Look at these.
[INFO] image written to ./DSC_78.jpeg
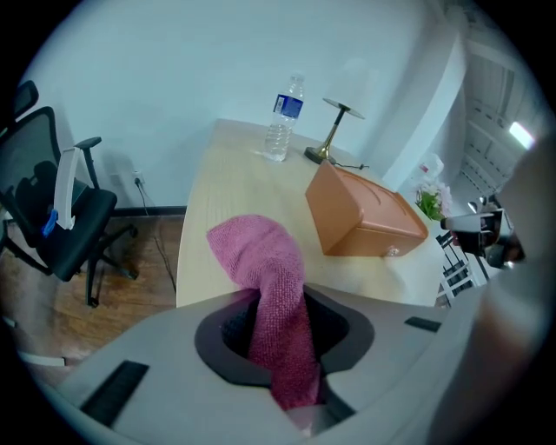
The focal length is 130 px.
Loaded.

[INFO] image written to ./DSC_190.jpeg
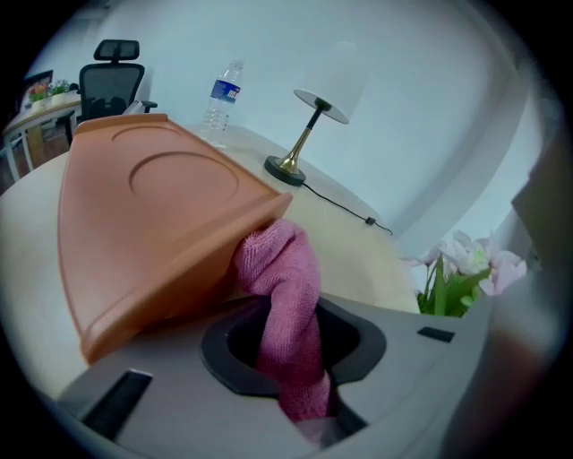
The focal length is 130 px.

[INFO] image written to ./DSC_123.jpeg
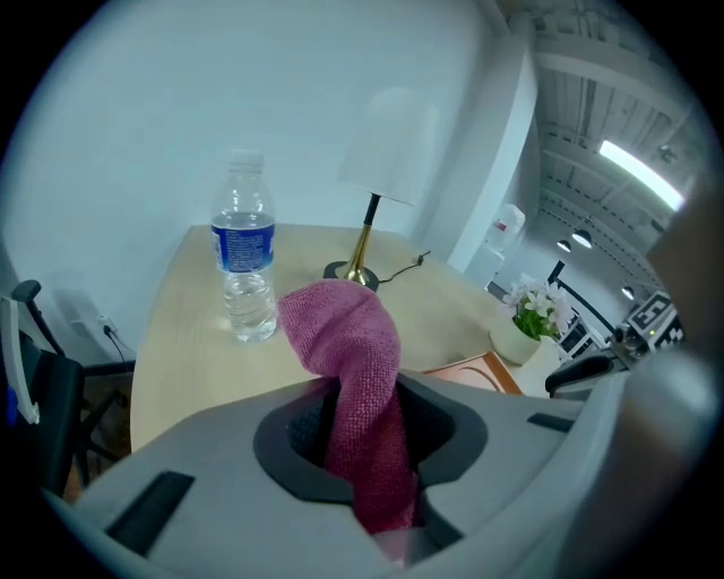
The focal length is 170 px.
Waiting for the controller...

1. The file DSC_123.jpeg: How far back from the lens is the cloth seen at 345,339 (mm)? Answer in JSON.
{"value_mm": 89}
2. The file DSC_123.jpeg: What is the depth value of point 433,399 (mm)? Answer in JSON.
{"value_mm": 62}
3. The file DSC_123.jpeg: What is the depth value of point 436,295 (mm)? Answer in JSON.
{"value_mm": 477}
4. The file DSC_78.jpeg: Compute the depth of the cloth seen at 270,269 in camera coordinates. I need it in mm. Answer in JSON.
{"value_mm": 81}
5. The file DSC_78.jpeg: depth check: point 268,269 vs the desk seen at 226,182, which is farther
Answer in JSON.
{"value": "desk seen at 226,182"}
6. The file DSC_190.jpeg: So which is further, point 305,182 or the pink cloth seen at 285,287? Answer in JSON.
{"value": "point 305,182"}
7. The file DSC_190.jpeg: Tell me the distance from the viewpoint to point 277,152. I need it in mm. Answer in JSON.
{"value_mm": 540}
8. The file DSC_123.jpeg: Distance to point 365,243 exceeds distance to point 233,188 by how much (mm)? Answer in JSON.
{"value_mm": 232}
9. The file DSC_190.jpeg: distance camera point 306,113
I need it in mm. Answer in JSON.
{"value_mm": 582}
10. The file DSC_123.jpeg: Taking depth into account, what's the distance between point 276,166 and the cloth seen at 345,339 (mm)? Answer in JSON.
{"value_mm": 648}
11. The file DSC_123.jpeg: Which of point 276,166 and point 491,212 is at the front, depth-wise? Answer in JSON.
{"value": "point 276,166"}
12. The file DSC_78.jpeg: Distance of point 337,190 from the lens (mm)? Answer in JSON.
{"value_mm": 171}
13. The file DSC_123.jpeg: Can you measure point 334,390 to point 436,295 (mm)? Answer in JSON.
{"value_mm": 458}
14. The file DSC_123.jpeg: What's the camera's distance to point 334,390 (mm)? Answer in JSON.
{"value_mm": 78}
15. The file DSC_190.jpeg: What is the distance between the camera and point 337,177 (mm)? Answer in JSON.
{"value_mm": 737}
